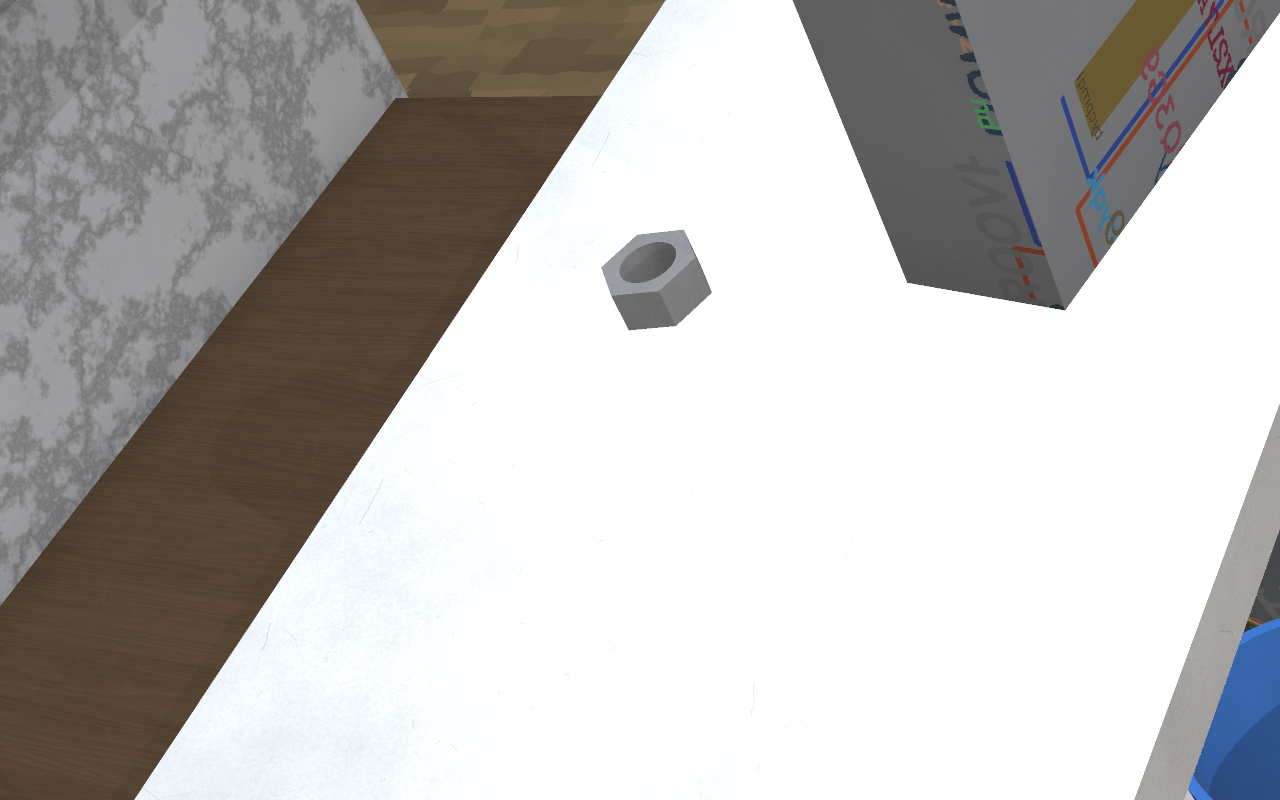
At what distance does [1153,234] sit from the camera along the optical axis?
464mm

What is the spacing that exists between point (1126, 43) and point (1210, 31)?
0.104 feet

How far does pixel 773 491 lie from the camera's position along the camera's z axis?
1.481 feet

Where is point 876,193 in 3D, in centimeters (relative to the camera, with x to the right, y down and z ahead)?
(4.6, -4.0, 46.5)

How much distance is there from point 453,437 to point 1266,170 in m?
0.17

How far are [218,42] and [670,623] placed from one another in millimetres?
1274

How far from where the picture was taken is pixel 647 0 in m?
3.57

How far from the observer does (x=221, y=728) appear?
0.46 metres

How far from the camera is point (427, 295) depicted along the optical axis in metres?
1.59

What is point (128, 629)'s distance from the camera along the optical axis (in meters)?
1.45

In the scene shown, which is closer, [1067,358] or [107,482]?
[1067,358]

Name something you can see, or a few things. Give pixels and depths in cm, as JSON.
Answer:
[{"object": "nut", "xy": [656, 280], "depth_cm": 49.6}]

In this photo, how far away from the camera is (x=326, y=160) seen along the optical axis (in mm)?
1739

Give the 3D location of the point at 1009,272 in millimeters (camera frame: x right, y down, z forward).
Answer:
(70, -24, 458)

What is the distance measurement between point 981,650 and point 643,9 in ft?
10.54

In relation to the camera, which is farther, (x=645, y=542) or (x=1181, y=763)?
(x=645, y=542)

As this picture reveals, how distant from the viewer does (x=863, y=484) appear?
1.455 ft

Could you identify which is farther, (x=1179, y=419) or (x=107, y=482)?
(x=107, y=482)
